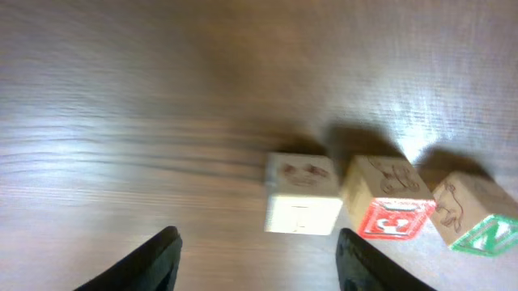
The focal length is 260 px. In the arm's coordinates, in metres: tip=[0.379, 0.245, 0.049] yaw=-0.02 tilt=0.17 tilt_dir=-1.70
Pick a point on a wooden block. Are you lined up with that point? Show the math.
Wooden block: at (304, 200)
Spot straight below the gripper: (259, 152)
Offset right in the image ≈ 0.021 m
Offset up in the image ≈ -0.006 m
Image right, in the arm's axes = (cos(yaw), sin(yaw)) = (cos(-0.02), sin(-0.02)) = (1.000, -0.020)
Image up, in the arm's axes = (-sin(yaw), cos(yaw)) = (0.020, 1.000)
Move = offset right × image right + offset up × image up = 0.021 × (1.000, -0.020) + (-0.006) × (0.020, 1.000) = (0.021, -0.006) m
Goal = tip + move = (0.379, 0.245) + (0.021, -0.006) = (0.400, 0.239) m
Distance to move = √(0.021² + (-0.006)²) = 0.022 m
Lined up (within 0.02 m)? 0.022 ≥ 0.02, so no
